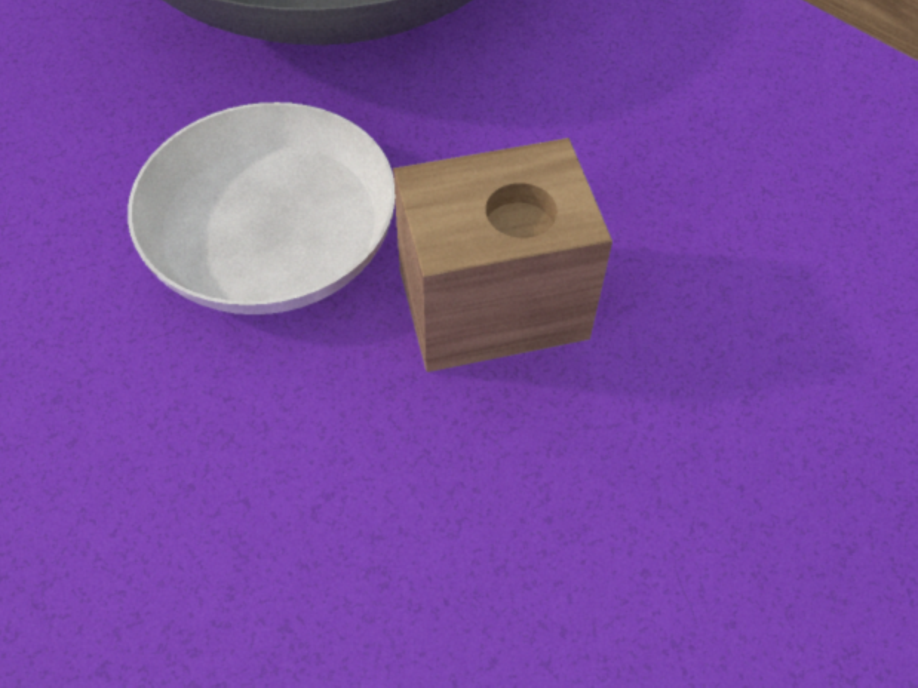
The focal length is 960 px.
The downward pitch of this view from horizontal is 57 deg.
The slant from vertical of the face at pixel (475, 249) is 90 deg.
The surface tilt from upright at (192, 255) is 90 deg.
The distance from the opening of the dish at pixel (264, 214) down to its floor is 16 millimeters.
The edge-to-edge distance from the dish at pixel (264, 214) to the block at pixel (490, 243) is 6 millimeters.
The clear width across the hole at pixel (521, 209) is 23 millimeters.
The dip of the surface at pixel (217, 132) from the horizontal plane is 68 deg.
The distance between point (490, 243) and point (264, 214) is 116 millimeters.
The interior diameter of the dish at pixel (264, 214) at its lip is 98 millimeters.
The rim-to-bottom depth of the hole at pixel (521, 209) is 10 millimeters.
